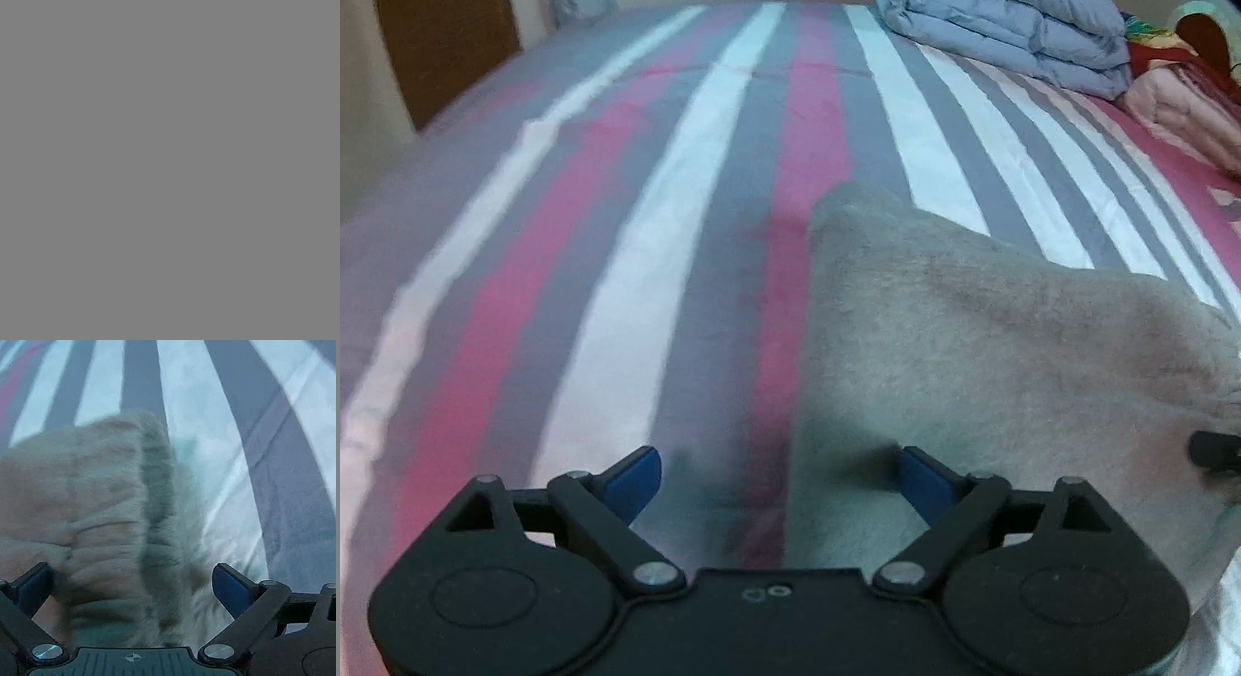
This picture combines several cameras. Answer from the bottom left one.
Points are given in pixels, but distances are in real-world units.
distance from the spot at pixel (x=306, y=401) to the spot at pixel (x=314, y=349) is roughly 8.5cm
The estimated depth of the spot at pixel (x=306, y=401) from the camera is 21.6cm.
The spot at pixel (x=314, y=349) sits 24.2cm from the camera.
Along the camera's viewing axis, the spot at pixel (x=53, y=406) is 36.0cm out.
